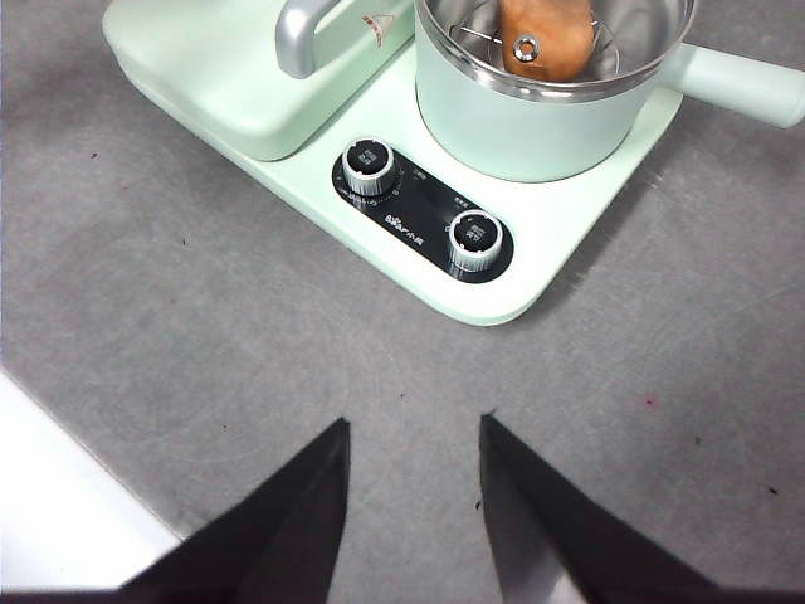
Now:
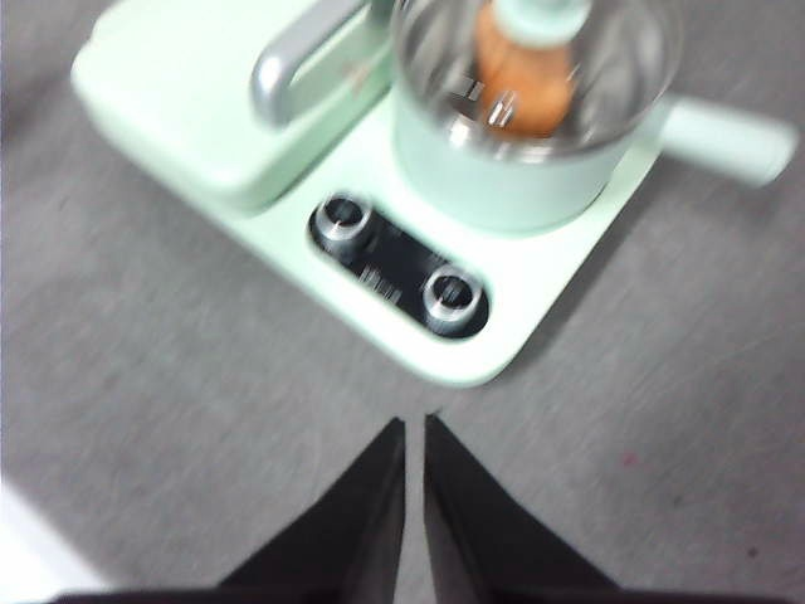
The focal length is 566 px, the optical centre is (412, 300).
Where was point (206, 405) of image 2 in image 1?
[237, 344]
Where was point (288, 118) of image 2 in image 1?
[314, 66]
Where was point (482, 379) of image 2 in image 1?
[504, 318]
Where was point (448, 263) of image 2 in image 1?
[469, 209]
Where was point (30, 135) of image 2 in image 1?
[64, 87]
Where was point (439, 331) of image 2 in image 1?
[462, 274]
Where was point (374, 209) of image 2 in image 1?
[396, 157]
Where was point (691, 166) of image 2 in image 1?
[716, 117]
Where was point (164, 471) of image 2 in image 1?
[198, 404]
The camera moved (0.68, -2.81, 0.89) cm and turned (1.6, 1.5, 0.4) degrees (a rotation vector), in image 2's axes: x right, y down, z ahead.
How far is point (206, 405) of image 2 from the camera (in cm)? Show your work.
Same point in image 1: (237, 344)
Lens distortion: small
With the camera's turn undone = (237, 344) rotated by (-1.6, -1.5, -0.4) degrees = (221, 362)
Disparity in y = 362 - 405 = -43 px
Pixels from centre = 362 - 300 = 62 px
Depth = (focal length * move down - pixels from centre * move ahead) / disparity = (566 * (-2.81) - 62 * 0.89) / (-43) = (-1590.46 - 55.18) / (-43) = -1645.64 / (-43) = 38.3 cm
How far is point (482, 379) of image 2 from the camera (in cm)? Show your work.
Same point in image 1: (504, 318)
Lens distortion: small
With the camera's turn undone = (504, 318) rotated by (-1.6, -1.5, -0.4) degrees = (489, 333)
Disparity in y = 333 - 379 = -46 px
Pixels from centre = 333 - 300 = 33 px
Depth = (focal length * move down - pixels from centre * move ahead) / disparity = (566 * (-2.81) - 33 * 0.89) / (-46) = (-1590.46 - 29.37) / (-46) = -1619.83 / (-46) = 35.2 cm
